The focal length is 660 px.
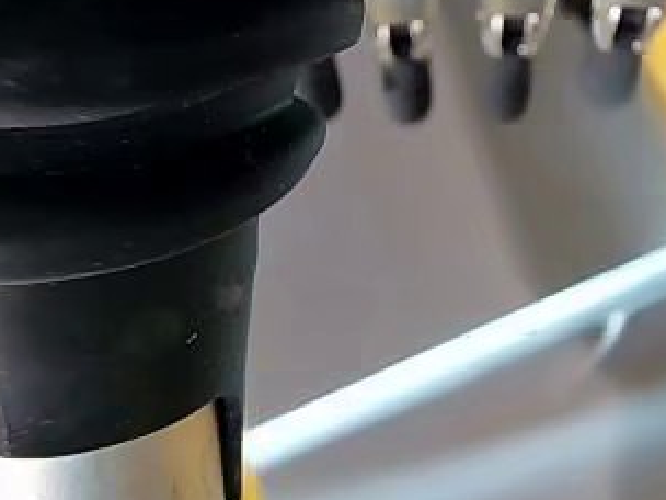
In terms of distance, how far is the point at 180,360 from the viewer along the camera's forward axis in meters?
0.086

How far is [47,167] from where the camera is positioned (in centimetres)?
6.6

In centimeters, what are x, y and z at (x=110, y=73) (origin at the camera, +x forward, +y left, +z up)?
(5.6, 1.8, 1.4)

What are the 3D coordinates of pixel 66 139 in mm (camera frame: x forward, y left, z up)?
(65, 24, 10)

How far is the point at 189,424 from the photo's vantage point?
94 millimetres

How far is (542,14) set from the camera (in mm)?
154

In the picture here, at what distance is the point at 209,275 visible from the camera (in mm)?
82

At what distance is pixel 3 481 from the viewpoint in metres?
0.093

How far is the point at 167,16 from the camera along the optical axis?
5.7 centimetres

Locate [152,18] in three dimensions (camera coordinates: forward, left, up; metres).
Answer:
(0.057, 0.015, 0.019)

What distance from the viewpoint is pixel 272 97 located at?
7.8 centimetres

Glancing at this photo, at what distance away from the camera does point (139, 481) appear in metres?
0.095
